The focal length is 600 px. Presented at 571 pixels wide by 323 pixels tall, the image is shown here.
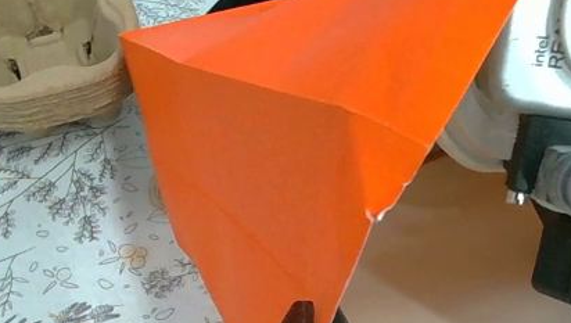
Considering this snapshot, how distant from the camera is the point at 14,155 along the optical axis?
1.251 ft

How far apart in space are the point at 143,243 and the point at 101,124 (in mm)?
89

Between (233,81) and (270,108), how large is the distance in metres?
0.026

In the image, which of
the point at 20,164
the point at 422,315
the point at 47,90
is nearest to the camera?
the point at 422,315

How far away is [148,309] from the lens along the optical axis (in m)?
0.336

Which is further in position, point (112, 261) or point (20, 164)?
point (20, 164)

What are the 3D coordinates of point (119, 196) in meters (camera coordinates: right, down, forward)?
(-0.101, 0.022, 0.372)

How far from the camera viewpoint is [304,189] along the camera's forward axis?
0.451 ft

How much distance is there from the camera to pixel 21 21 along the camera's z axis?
1.253 ft

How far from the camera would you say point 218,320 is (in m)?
0.335

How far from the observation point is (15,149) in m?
0.383

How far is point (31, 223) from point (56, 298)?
5.0 centimetres

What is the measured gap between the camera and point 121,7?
0.352 metres

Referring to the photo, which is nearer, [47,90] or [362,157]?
[362,157]

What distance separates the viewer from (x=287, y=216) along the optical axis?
0.482ft

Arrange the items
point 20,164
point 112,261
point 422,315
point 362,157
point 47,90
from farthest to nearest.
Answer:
point 20,164, point 112,261, point 47,90, point 422,315, point 362,157

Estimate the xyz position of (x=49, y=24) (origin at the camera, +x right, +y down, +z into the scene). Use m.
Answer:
(-0.144, -0.083, 0.388)

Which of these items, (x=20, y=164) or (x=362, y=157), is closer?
(x=362, y=157)

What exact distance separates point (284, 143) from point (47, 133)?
0.945ft

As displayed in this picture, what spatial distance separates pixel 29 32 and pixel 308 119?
1.015 feet

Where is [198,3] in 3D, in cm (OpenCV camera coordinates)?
(-6.2, -11.3, 45.5)

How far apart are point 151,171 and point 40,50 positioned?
0.100 metres

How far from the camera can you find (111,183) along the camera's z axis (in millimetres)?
375
